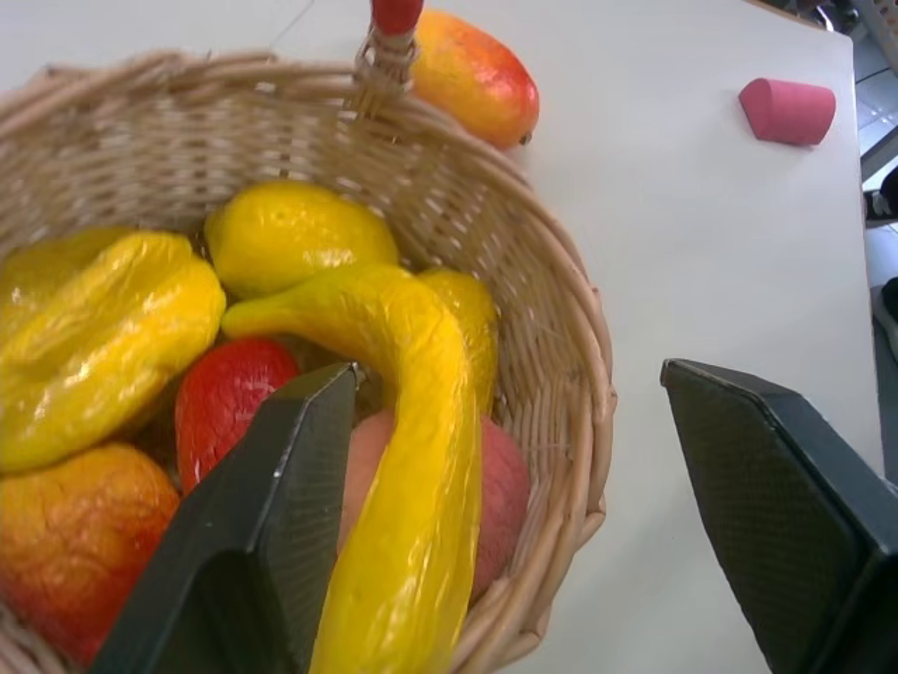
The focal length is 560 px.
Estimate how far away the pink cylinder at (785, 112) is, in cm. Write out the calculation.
True size ≈ 6.4 cm
Edges: (742, 106), (833, 119)
Size in the image = √((833 - 742)² + (119 - 106)²) = 92 px
Distance = focal length · true size / size in the image = 560 · 6.4 / 92 = 39.0 cm
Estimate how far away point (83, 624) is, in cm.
14.0
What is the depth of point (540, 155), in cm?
33.4
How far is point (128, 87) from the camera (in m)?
0.177
